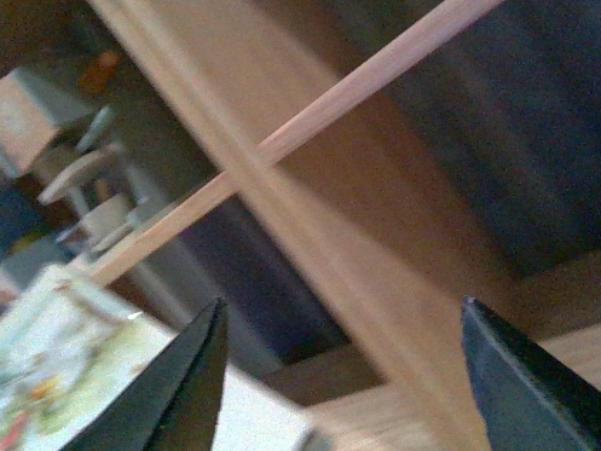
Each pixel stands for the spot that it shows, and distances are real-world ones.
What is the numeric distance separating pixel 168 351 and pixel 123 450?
0.82 inches

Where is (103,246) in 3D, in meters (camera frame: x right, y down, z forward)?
(-0.203, 0.021, 0.496)

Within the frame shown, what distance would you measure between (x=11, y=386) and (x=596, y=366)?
54.6 centimetres

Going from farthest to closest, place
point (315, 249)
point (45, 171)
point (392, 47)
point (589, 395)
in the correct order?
point (45, 171)
point (315, 249)
point (392, 47)
point (589, 395)

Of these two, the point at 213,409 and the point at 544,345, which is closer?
the point at 213,409

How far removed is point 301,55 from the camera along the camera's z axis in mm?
504

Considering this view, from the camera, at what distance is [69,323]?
1.459ft

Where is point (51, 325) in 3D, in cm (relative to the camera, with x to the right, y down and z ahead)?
(-23.4, 9.4, 45.3)

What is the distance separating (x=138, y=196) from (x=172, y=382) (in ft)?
1.584

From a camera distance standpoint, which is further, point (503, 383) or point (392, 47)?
point (392, 47)

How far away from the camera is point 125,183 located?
0.535 meters

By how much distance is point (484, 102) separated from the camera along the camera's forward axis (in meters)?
0.621

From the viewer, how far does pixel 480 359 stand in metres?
0.091

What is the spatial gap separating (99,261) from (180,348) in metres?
0.416

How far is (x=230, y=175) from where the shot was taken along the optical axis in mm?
339

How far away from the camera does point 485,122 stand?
24.90 inches

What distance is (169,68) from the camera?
335 millimetres

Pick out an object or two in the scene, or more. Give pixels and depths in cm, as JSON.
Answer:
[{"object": "white illustrated cover", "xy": [58, 382], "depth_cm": 42.6}]
